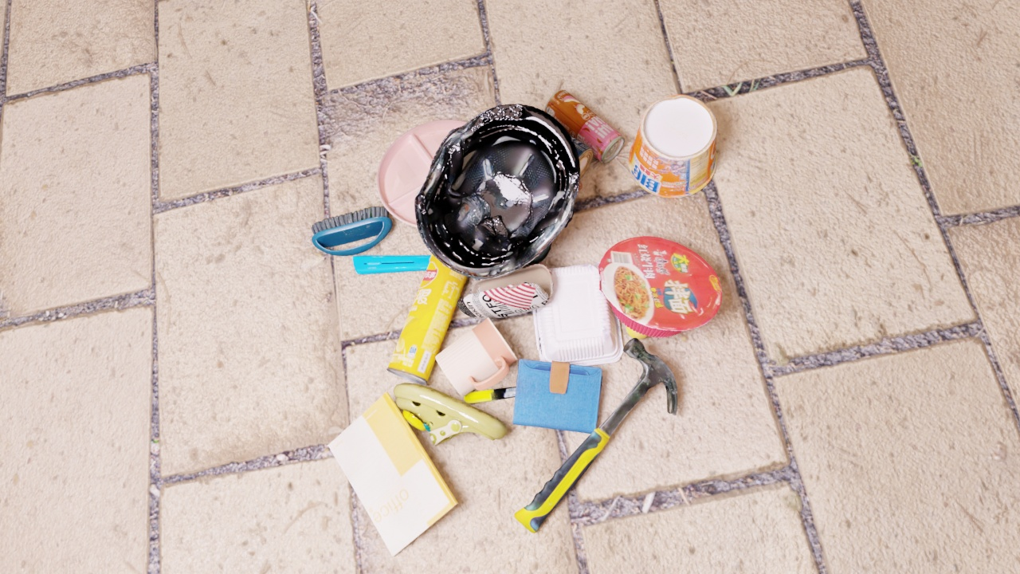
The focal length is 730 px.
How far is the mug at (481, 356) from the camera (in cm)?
114.5
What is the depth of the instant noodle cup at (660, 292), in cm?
113.9
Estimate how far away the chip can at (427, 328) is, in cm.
119.5
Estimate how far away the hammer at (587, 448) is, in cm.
110.1
